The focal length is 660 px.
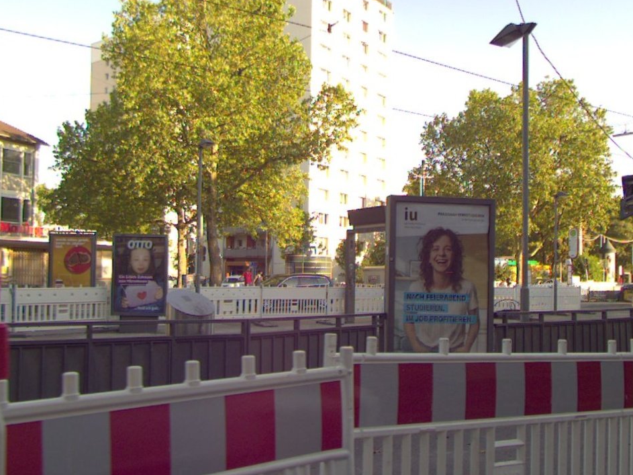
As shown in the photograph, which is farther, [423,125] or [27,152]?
[423,125]

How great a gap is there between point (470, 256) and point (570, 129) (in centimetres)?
4764

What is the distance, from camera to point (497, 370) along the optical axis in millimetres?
8041

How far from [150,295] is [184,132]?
22309mm

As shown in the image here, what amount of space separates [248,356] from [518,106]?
4.99 meters

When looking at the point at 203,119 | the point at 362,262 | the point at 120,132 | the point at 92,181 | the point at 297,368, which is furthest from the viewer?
the point at 362,262

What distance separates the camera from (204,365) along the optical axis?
573 cm

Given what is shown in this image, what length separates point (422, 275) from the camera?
783 cm

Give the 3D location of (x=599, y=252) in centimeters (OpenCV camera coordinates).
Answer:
(2912, 153, 6840)

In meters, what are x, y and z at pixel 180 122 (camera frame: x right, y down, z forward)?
(-7.29, -5.91, 35.73)

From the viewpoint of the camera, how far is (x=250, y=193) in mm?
46575

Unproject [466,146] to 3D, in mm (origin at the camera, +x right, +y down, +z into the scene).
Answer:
(12918, -7454, 57228)

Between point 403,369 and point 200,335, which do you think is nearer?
point 200,335

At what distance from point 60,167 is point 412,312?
4221 centimetres

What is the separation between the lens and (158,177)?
3743cm

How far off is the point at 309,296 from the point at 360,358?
38.6 ft

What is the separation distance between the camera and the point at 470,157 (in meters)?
60.0

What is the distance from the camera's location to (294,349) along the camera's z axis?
6.59m

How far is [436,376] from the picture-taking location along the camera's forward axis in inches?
309

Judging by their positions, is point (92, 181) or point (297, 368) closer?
point (297, 368)

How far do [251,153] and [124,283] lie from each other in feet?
96.6

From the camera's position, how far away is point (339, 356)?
23.7 ft

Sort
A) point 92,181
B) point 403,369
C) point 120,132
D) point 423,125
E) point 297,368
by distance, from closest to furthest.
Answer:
point 297,368 < point 403,369 < point 120,132 < point 92,181 < point 423,125
